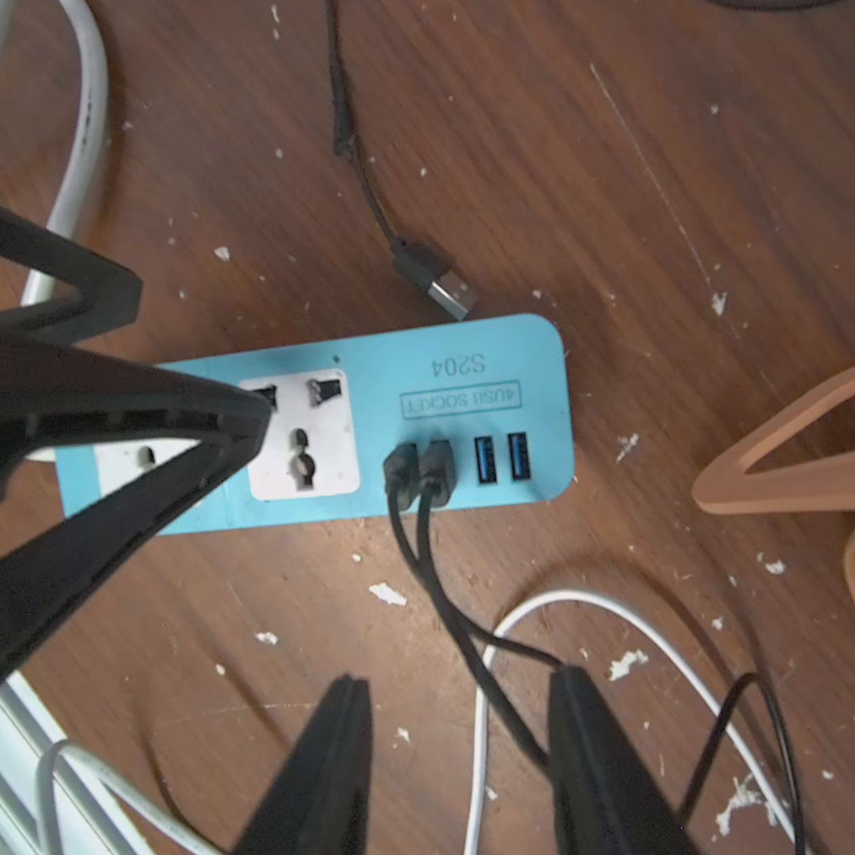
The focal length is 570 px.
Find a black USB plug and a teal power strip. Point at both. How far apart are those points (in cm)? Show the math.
Black USB plug: at (424, 267), depth ≈ 18.1 cm
Teal power strip: at (469, 383), depth ≈ 14.9 cm
Offset in the image plane ≈ 3.6 cm
Depth offset = 18.1 - 14.9 = 3.2 cm
Total distance = sqrt(offset in the image plane^2 + depth offset^2) = sqrt(3.6^2 + 3.2^2) = 4.8 cm
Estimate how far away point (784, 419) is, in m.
0.169
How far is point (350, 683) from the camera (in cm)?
9.5
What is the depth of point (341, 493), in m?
0.161
